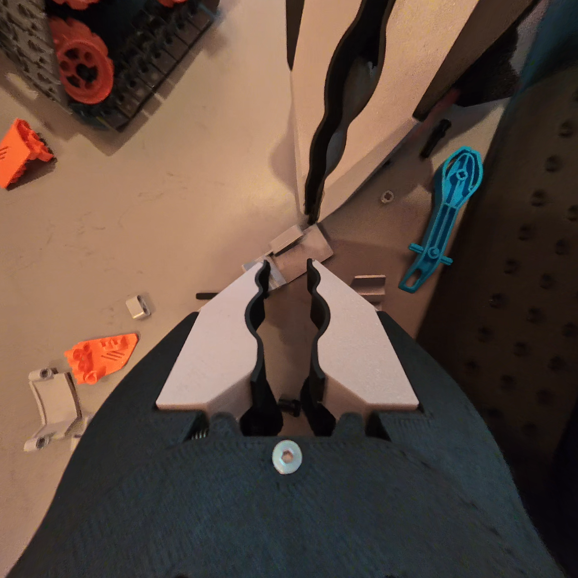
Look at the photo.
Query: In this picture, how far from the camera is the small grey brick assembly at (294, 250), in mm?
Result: Close to 163 millimetres.
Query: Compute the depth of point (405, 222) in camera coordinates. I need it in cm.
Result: About 16.3 centimetres.
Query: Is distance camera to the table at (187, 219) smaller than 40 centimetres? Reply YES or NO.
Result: YES
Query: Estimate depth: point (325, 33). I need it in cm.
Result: 9.5 centimetres, roughly.
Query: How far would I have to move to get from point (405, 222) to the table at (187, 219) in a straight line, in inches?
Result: Approximately 5.8 inches.
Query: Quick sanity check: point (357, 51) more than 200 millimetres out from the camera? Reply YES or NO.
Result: NO
